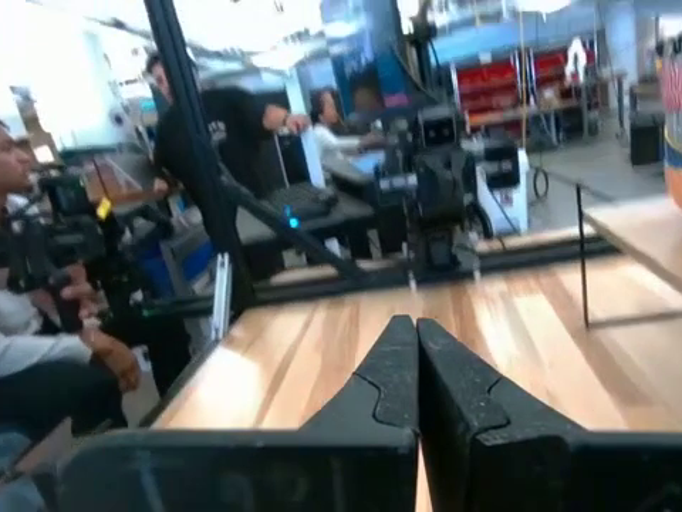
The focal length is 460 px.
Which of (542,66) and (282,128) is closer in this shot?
(282,128)

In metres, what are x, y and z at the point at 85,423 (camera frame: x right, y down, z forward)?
(-0.697, 0.458, 1.295)

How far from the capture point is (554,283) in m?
0.672

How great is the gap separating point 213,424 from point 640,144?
471.9 cm

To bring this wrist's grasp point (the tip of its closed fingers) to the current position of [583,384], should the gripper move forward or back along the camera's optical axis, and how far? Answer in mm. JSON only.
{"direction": "forward", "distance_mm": 335}

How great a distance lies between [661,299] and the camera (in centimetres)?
55.8

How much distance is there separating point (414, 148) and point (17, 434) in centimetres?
137.1

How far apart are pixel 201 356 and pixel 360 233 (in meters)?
0.594

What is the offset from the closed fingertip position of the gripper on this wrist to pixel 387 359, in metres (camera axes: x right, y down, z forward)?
(-0.010, -0.001, -0.028)

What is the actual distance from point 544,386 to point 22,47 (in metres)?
3.934

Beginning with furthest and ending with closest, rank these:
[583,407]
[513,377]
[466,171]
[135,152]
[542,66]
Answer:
[542,66] > [135,152] > [466,171] > [513,377] > [583,407]

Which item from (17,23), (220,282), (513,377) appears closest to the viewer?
(513,377)

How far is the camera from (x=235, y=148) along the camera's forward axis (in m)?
2.072

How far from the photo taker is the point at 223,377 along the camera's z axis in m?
0.631

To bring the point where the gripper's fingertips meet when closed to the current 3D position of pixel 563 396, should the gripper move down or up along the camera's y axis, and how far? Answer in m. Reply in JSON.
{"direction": "down", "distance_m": 0.119}

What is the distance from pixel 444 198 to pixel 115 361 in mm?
1177

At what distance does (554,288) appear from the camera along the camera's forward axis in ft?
2.154

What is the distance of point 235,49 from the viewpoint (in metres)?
3.381

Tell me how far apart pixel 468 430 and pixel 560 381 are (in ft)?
1.513

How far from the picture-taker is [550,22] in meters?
4.309

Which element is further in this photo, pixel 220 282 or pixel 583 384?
pixel 220 282

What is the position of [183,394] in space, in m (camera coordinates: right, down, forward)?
(-0.203, 0.181, 0.609)

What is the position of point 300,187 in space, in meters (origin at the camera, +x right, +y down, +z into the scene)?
(-0.137, -0.238, 1.605)

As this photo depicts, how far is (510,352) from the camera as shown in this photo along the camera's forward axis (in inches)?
20.85

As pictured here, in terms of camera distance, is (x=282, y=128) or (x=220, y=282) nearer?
(x=220, y=282)

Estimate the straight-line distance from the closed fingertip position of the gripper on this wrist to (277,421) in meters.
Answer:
0.440

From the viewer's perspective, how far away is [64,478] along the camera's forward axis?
3.6 cm
